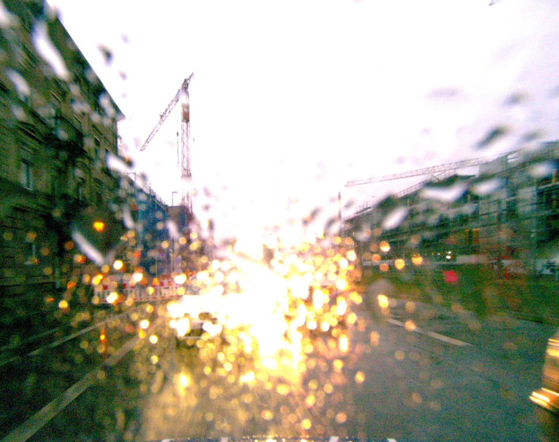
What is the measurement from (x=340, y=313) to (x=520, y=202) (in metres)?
61.4

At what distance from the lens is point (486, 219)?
219 feet

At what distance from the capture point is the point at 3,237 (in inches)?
466

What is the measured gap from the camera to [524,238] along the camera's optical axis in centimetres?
5865

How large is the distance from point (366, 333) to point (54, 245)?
17.7 metres

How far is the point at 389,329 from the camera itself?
26.0 feet

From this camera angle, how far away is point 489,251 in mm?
65255

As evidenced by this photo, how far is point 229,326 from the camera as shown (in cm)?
591

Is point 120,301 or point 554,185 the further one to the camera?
point 554,185

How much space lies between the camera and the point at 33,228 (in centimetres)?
1412

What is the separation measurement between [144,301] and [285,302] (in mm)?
7061

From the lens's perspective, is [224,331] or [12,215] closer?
[224,331]

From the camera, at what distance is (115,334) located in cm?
1275

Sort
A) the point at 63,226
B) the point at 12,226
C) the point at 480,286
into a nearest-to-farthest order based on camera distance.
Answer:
the point at 12,226 < the point at 63,226 < the point at 480,286

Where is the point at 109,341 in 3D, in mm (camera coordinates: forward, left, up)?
(13486, 8008, -5545)

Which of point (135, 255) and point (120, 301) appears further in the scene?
point (135, 255)

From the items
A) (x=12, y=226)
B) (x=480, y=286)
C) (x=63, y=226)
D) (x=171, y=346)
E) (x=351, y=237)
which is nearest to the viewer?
(x=171, y=346)

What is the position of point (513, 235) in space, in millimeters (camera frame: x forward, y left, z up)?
(62421, -38233, -3188)

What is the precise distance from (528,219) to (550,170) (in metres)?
7.43

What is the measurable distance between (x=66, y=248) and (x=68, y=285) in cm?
220

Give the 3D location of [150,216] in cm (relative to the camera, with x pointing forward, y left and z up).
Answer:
(3178, 1323, 46)

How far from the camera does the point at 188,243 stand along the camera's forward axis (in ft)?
126

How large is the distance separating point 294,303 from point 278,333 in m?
2.02
